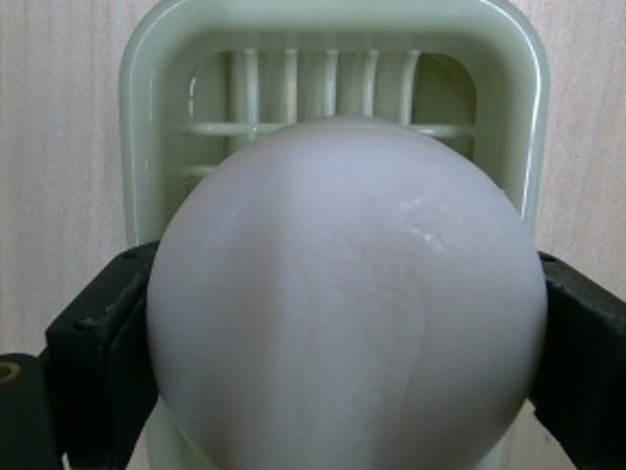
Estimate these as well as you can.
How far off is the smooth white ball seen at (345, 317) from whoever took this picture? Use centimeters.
6.6 cm
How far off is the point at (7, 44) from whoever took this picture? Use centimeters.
11.3 cm
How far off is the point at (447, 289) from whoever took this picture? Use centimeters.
6.6 cm
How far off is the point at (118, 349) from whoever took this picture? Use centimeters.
6.8 cm
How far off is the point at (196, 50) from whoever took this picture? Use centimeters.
8.9 cm
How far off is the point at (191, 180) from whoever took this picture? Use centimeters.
10.2 cm
